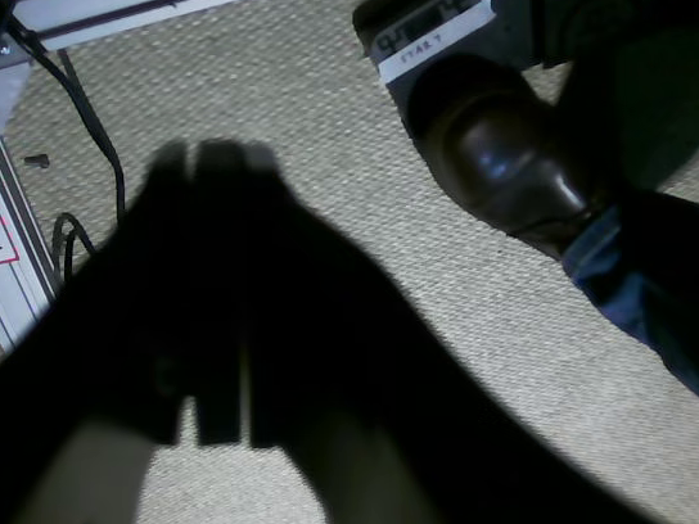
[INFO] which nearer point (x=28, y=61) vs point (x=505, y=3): Point (x=28, y=61)
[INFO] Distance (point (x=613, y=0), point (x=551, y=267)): 27.3cm
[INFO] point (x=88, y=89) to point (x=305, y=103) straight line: 17.5cm
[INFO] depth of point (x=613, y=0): 58.4cm
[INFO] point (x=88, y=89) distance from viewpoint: 51.0cm
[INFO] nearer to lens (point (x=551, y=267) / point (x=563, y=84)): Point (x=563, y=84)
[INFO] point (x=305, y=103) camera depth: 57.5cm
